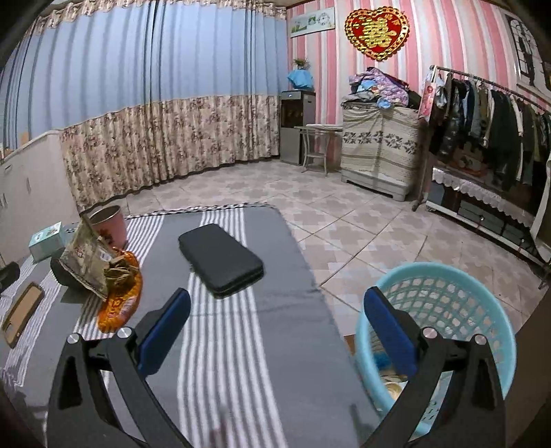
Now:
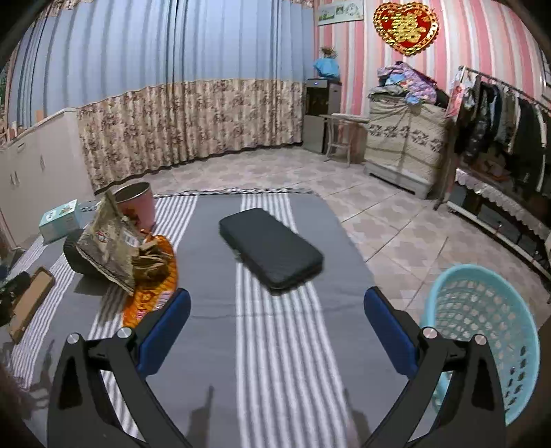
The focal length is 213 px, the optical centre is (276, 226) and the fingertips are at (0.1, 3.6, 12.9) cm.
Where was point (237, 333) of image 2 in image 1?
[184, 330]
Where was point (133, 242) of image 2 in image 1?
[107, 258]
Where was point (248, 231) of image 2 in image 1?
[201, 245]
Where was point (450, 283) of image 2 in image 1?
[401, 282]
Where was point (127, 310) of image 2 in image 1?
[101, 314]
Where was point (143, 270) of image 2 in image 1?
[113, 280]
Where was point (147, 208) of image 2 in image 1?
[119, 228]
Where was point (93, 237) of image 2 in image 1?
[73, 253]
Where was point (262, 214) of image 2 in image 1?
[215, 229]
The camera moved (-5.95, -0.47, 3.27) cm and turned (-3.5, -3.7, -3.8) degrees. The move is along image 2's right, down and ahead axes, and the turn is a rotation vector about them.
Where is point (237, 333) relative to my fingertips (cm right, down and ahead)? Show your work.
Same point in image 1: (184, 330)
Lens distortion: too large to triangulate
Depth ≈ 17.9 cm
Right of the camera ≈ -3.7 cm
Down from the camera ≈ 10.1 cm
Offset = (right, down, depth) - fingertips = (-3.7, 10.1, 17.9) - (0.1, 3.6, 12.9) = (-3.8, 6.5, 5.0) cm
Would the fingertips close on that exact spot? no
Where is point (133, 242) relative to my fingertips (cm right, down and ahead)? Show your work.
Same point in image 1: (107, 258)
Lens distortion: too large to triangulate
Depth ≈ 24.0 cm
Right of the camera ≈ -19.3 cm
Down from the camera ≈ 2.2 cm
Offset = (right, down, depth) - fingertips = (-19.3, 2.2, 24.0) - (0.1, 3.6, 12.9) = (-19.4, -1.4, 11.1) cm
Would the fingertips close on that exact spot? no
